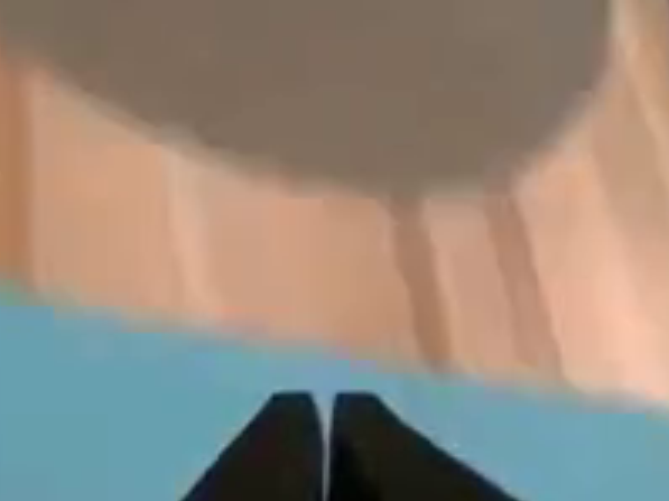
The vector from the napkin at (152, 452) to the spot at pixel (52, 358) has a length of 1 inch.
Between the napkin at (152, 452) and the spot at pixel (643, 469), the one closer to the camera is the napkin at (152, 452).
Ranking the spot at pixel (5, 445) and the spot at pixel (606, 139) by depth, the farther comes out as the spot at pixel (606, 139).
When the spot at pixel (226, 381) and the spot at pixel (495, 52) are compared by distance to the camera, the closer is the spot at pixel (226, 381).
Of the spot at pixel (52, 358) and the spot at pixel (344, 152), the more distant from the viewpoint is the spot at pixel (344, 152).
